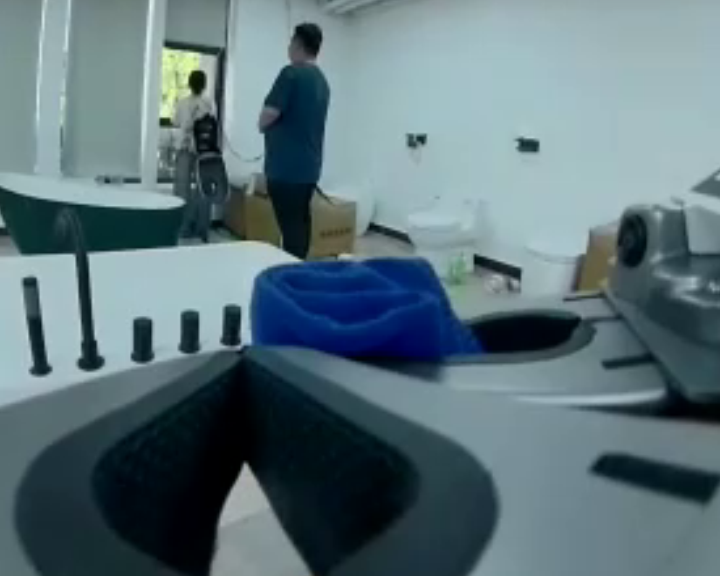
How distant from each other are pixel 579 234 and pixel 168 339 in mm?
3066

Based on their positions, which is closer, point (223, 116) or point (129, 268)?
point (129, 268)

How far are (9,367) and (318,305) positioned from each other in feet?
2.568

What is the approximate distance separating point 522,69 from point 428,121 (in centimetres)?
106.6

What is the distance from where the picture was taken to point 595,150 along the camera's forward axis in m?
2.775

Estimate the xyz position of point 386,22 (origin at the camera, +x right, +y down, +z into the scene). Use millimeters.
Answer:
(441, -2809, 3751)

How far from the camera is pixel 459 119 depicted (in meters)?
3.515

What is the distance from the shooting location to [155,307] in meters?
0.945

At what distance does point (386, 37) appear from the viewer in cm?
382.3

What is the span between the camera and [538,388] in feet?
0.341

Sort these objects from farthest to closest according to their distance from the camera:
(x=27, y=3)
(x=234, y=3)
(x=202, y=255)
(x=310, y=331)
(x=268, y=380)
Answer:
(x=234, y=3)
(x=27, y=3)
(x=202, y=255)
(x=310, y=331)
(x=268, y=380)

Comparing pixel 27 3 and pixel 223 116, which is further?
pixel 223 116

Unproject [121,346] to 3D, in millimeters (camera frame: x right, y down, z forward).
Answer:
(-482, 151, 758)

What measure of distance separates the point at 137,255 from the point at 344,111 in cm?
387.6

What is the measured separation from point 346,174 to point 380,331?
193.46 inches

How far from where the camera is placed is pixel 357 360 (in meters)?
0.134

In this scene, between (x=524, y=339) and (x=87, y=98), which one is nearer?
(x=524, y=339)

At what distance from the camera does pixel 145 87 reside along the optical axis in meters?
2.994

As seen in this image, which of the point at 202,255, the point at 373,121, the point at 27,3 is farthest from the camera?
the point at 373,121

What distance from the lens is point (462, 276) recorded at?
11.191 ft

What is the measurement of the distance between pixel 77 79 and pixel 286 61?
2.256 metres

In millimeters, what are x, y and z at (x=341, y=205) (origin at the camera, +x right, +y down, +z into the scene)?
(-145, -705, 3460)

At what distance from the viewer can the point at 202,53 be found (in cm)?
325.3
